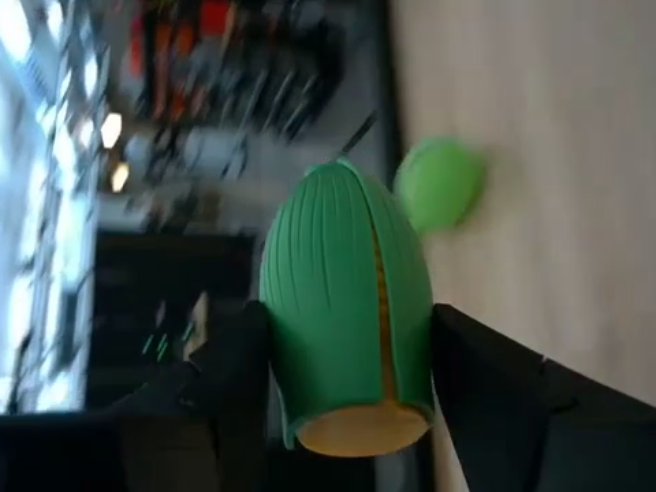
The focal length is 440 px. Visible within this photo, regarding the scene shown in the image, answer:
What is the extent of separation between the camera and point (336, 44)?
3.042 metres

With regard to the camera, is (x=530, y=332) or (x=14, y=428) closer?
(x=14, y=428)

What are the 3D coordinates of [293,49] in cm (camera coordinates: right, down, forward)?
(-23.4, -130.6, 294.5)

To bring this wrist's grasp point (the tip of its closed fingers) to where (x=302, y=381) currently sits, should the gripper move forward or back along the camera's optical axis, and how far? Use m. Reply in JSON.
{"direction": "back", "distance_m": 0.022}

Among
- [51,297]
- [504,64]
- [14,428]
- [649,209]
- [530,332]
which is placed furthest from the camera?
[51,297]

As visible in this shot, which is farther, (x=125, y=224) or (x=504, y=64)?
(x=125, y=224)

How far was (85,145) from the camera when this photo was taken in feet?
11.165

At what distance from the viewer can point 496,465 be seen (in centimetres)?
7.4

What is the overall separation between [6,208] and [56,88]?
101.0 centimetres

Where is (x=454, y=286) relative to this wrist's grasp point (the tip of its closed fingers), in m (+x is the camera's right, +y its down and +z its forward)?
(0.088, 0.010, 0.223)

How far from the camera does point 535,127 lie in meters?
0.267

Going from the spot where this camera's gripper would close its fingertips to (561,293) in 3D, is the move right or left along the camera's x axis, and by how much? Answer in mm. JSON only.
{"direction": "right", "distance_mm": 120}

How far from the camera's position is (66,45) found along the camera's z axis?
3.387 meters

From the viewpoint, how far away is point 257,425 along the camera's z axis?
8.3cm

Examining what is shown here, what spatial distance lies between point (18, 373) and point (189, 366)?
3.769 metres

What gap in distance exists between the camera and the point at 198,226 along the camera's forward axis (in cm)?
352.1

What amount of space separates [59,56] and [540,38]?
4.049 metres

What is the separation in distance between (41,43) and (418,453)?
4107 millimetres

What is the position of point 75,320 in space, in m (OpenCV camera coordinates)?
(-1.863, 0.551, 3.176)

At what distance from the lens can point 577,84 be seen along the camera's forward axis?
0.789 ft

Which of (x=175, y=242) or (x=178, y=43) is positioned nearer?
(x=178, y=43)

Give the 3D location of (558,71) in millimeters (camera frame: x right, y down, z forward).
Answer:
(130, -98, 254)

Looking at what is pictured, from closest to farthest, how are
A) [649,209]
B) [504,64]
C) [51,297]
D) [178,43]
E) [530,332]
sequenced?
[649,209] → [530,332] → [504,64] → [178,43] → [51,297]

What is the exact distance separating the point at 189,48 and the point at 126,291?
5.928ft

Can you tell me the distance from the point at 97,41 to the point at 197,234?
1.733 m

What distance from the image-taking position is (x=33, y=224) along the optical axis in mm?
3208

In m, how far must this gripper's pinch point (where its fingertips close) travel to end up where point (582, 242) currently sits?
0.177
